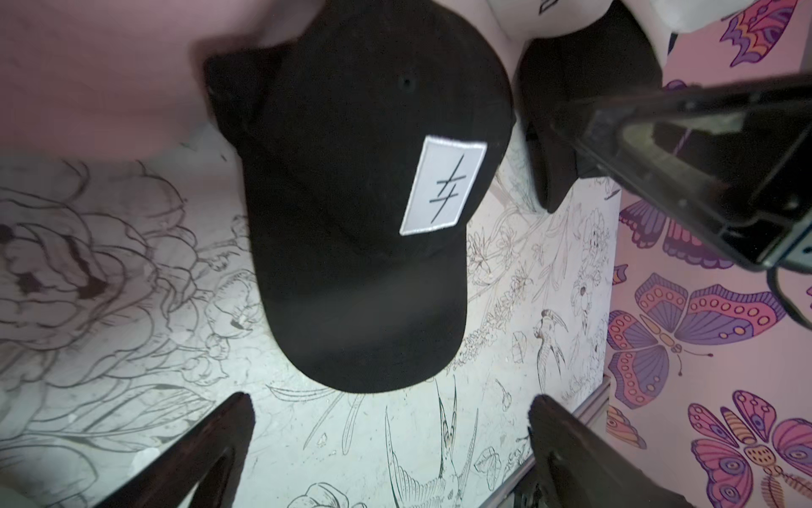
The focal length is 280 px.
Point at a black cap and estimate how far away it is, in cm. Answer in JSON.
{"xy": [365, 119], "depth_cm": 11.3}
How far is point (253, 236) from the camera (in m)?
0.14
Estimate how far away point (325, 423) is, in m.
0.18
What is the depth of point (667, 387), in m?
0.53
